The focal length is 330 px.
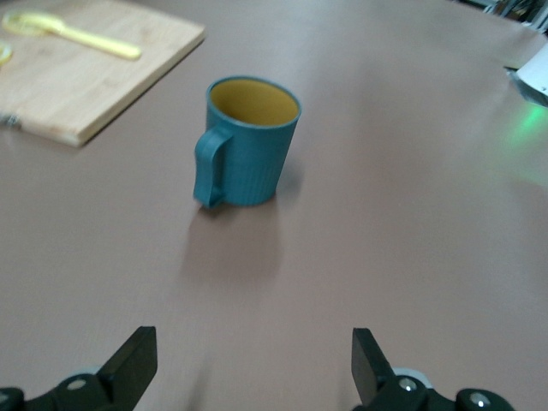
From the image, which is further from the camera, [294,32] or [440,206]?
[294,32]

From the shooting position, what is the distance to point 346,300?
0.911 ft

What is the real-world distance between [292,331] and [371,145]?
28.9cm

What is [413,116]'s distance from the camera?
1.750 feet

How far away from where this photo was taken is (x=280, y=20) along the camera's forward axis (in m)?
0.698

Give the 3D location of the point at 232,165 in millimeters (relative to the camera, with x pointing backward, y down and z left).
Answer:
(-278, -36, 37)

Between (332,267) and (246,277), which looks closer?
(246,277)

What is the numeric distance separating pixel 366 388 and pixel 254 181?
20.2 centimetres

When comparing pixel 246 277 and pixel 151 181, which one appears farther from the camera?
pixel 151 181

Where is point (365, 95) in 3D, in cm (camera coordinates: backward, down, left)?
(-54.7, -18.8, -14.6)

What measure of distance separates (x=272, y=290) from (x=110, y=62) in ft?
1.167

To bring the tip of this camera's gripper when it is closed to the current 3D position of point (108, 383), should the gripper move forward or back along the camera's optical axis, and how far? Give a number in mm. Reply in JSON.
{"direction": "back", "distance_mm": 53}

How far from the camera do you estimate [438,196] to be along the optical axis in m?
0.402

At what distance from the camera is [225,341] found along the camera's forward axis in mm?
235

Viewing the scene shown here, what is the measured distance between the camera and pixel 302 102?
488mm

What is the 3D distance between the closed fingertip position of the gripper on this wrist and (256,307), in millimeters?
93

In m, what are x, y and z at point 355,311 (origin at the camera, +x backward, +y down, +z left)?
(-0.273, 0.084, -0.065)

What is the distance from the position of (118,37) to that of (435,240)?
0.491 meters

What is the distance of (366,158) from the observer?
423 mm

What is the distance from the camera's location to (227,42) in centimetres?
57.0

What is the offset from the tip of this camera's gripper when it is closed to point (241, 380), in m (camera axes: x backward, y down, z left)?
(-0.055, 0.052, 0.013)

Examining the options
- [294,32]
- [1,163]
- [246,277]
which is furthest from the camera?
[294,32]

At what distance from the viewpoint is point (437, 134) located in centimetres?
50.8

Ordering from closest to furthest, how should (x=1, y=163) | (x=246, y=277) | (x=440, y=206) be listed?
(x=246, y=277)
(x=1, y=163)
(x=440, y=206)

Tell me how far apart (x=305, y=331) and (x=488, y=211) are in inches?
11.67

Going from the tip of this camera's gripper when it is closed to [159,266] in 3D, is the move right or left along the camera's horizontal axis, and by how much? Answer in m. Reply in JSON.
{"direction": "left", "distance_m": 0.082}

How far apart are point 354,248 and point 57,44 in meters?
0.439
